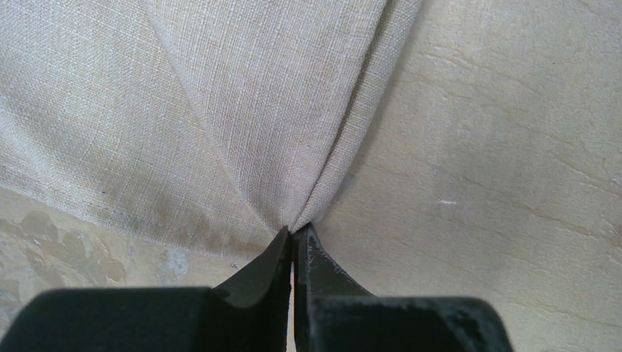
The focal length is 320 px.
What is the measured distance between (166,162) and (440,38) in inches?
5.10

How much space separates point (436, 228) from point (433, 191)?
0.74 inches

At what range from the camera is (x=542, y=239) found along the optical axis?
14.5 cm

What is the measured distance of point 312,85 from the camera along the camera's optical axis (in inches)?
5.05

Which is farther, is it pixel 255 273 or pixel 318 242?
pixel 318 242

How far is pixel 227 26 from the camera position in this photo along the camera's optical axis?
12.5 centimetres

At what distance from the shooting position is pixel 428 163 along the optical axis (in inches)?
5.44

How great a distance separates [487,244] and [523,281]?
0.03m

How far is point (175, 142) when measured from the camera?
0.14 meters

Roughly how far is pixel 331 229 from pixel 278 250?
0.145ft

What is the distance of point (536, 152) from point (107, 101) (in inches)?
7.44

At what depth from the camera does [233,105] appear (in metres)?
0.14

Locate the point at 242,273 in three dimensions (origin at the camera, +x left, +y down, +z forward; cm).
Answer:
(2.0, 2.9, 9.3)

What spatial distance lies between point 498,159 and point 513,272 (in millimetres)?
59

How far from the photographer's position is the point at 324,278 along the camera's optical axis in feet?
0.29

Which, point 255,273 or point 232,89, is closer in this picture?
point 255,273

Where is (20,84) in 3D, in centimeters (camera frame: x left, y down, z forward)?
(12.9, -4.1, 14.1)

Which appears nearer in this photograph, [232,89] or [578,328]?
[232,89]

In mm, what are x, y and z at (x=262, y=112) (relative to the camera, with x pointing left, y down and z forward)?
(21, -27, 134)

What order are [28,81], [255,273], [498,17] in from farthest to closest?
[28,81]
[498,17]
[255,273]

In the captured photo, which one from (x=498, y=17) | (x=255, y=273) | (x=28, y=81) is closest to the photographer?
(x=255, y=273)

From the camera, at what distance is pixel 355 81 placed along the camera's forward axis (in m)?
0.13

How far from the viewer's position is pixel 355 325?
32mm
